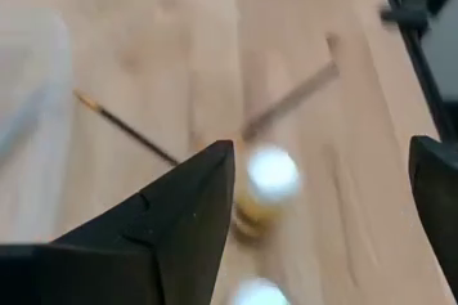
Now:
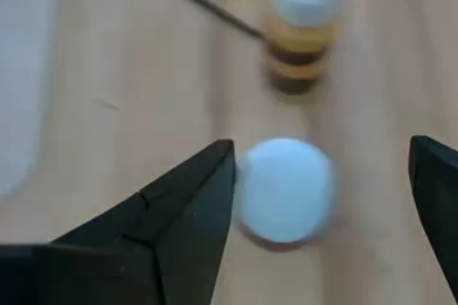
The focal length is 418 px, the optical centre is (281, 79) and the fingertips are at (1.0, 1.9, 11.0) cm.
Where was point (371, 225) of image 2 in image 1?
out of view
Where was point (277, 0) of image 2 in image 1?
[249, 186]
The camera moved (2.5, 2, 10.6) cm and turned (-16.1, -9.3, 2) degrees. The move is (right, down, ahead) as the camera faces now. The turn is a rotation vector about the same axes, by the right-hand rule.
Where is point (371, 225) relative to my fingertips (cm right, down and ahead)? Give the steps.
Same point in image 1: out of view, so can't triangulate
Depth ≈ 20.1 cm
Right of the camera = (x - centre x) × depth / focal length = (371 - 281) × 20.1 / 418 = 4.3 cm
Down from the camera = (y - centre y) × depth / focal length = (225 - 79) × 20.1 / 418 = 7.0 cm
From the fingertips = (right, down, depth) - fingertips = (4.3, 7.0, 20.1) - (1.0, 1.9, 11.0) = (3.3, 5.1, 9.1) cm
Would the fingertips close on that exact spot? no
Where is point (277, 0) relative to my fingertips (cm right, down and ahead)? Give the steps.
Same point in image 1: (249, 186)
Lens distortion: small
Corrected for the turn = (249, 186) rotated by (16.1, 9.3, -2) degrees = (319, 66)
Parallax in y = 66 - 0 = 66 px
Pixels from centre = 66 - 79 = -13 px
Depth = (focal length × move down - pixels from centre × move ahead) / parallax = (418 × 2 - (-13) × 10.6) / 66 = (836 - (-137.8)) / 66 = 973.8 / 66 = 14.8 cm
Right of the camera = (x - centre x) × depth / focal length = (277 - 281) × 14.8 / 418 = -0.1 cm
Down from the camera = (y - centre y) × depth / focal length = (0 - 79) × 14.8 / 418 = -2.8 cm
From the fingertips = (right, down, depth) - fingertips = (-0.1, -2.8, 14.8) - (1.0, 1.9, 11.0) = (-1.1, -4.7, 3.8) cm
Would the fingertips close on that exact spot? no
